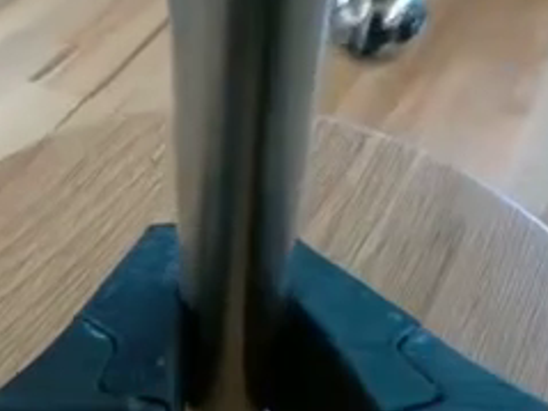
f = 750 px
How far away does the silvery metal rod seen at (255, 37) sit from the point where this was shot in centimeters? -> 5.9 cm.
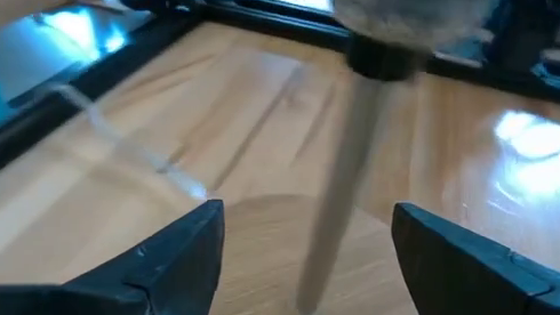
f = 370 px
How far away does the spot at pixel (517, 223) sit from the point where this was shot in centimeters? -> 26.9 cm.
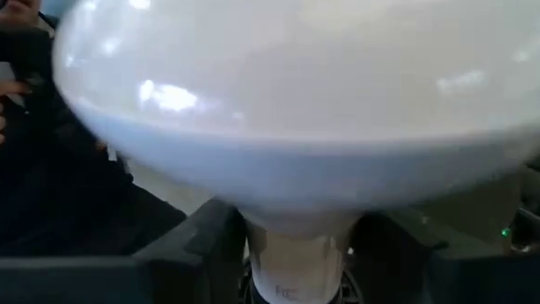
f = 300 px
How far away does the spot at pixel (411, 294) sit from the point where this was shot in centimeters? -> 6.3 cm.
